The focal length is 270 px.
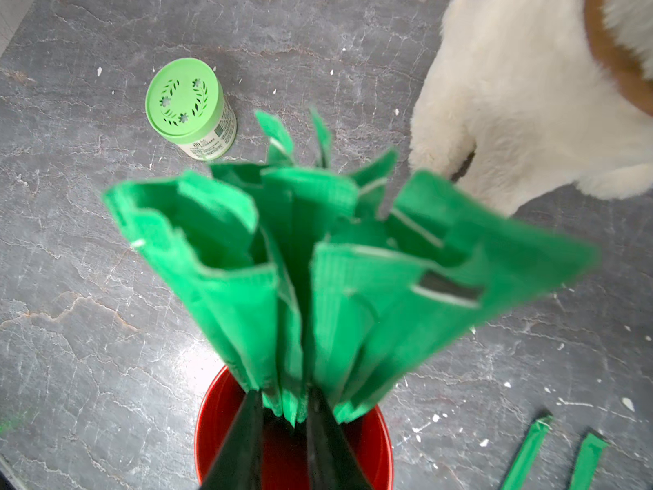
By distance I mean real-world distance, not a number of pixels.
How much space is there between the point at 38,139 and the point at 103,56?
117 millimetres

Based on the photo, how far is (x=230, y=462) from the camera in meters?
0.060

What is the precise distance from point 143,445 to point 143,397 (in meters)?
0.040

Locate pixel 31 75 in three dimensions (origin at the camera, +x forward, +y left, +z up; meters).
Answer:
(0.284, 0.357, 0.193)

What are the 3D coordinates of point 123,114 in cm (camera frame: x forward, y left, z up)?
(27.1, 22.3, 13.4)

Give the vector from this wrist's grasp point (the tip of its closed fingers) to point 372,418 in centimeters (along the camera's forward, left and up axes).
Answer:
(3.5, -3.3, -2.3)

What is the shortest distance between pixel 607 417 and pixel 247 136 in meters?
0.355

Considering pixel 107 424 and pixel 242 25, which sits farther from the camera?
pixel 242 25

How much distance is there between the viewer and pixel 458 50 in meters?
0.192

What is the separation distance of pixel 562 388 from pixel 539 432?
0.116 feet

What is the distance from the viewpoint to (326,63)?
0.880 feet

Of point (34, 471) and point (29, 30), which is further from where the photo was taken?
point (29, 30)

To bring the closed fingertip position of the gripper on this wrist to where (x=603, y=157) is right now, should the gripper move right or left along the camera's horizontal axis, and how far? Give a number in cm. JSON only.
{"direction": "right", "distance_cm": 14.6}

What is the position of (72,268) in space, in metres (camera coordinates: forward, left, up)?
(0.254, 0.268, -0.023)

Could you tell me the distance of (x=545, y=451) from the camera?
0.749ft

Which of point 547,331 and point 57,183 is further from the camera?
point 57,183

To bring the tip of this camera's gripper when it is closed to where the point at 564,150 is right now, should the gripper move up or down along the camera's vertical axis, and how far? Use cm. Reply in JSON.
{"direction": "up", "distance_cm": 9.6}

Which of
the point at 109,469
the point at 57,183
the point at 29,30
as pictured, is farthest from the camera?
the point at 29,30

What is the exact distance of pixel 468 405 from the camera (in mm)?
232

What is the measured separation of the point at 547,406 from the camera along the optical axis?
0.760 ft

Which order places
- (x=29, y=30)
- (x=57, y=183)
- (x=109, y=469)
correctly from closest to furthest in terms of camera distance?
(x=109, y=469) → (x=57, y=183) → (x=29, y=30)

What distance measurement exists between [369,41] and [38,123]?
0.378 metres

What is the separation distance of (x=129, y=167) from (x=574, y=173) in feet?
1.160

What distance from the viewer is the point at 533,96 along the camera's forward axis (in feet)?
0.516

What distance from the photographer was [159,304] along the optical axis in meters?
0.247

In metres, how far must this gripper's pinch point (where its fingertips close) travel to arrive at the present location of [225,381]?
0.057

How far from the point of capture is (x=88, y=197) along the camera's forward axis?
26.2 cm
